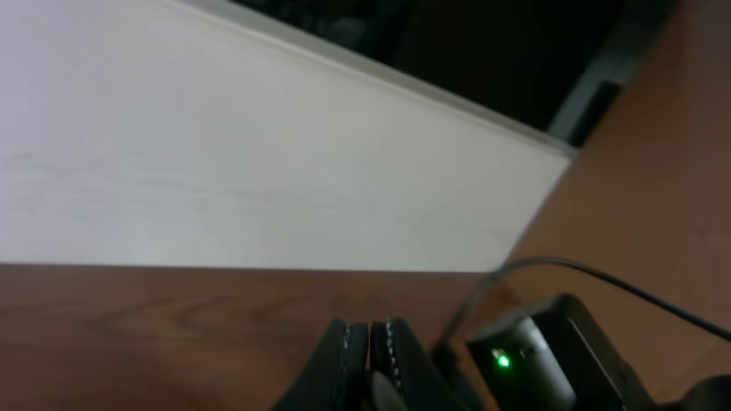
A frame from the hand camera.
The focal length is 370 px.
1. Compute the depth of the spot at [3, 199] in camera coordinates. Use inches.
About 16.2in
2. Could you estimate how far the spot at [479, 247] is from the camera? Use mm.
About 905mm
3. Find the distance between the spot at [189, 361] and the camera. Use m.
About 0.442m
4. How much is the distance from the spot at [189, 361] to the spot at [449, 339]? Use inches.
About 17.6in
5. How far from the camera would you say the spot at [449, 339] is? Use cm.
About 69.0cm
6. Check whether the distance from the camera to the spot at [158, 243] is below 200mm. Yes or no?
No
